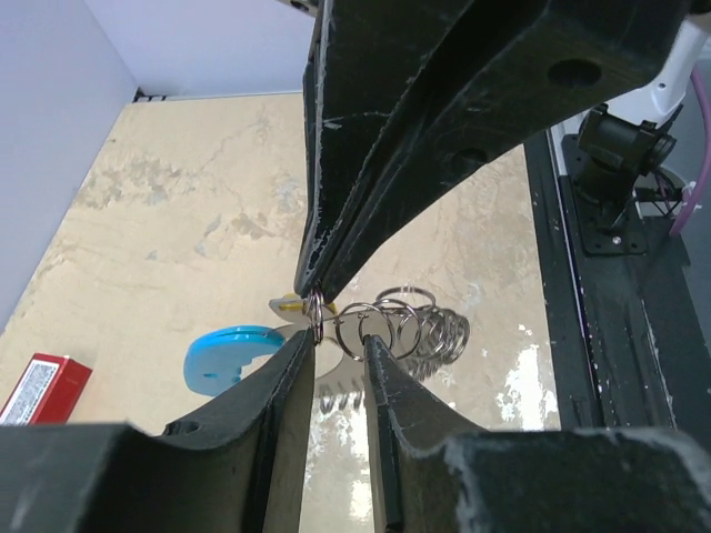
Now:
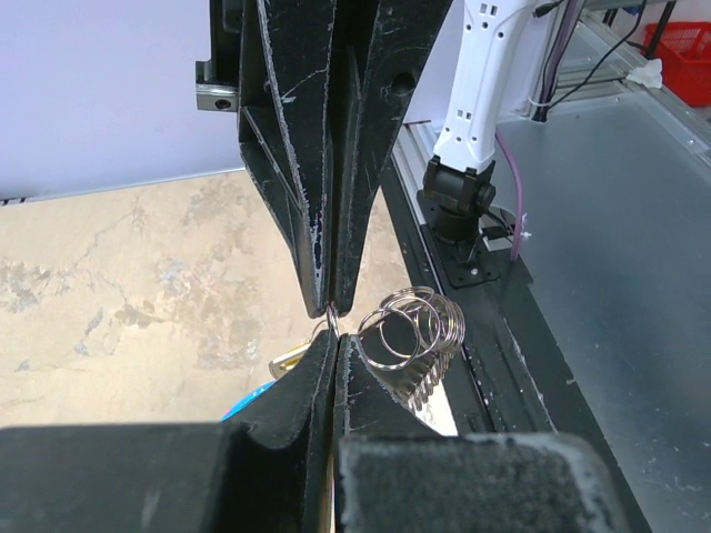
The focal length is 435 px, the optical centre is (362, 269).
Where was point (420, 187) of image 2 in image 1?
[572, 132]
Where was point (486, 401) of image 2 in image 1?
[599, 388]
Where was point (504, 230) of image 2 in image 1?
[666, 196]
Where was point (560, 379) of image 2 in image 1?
[699, 384]
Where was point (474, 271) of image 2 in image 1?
[617, 240]
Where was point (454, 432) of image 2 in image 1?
[556, 413]
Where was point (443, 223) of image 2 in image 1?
[590, 178]
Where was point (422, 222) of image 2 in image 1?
[563, 173]
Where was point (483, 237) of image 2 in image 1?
[636, 200]
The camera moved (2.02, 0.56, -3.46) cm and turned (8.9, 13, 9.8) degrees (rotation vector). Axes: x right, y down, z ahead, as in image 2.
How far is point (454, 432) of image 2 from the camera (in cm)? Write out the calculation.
Same point in image 1: (556, 413)
Lens distortion: small
With the camera's turn undone = (556, 413) rotated by (-8.9, -13, -9.8) degrees = (481, 450)
Shift in x = 481 − 454 = 27 px
Pixels from centre = 481 − 362 = 119 px
Depth = (focal length × move right − pixels from centre × move ahead) ÷ shift = (435 × 2.02 − 119 × (-3.46)) ÷ 27 = (878.7 − (-411.74)) ÷ 27 = 1290.44 ÷ 27 = 47.8 cm
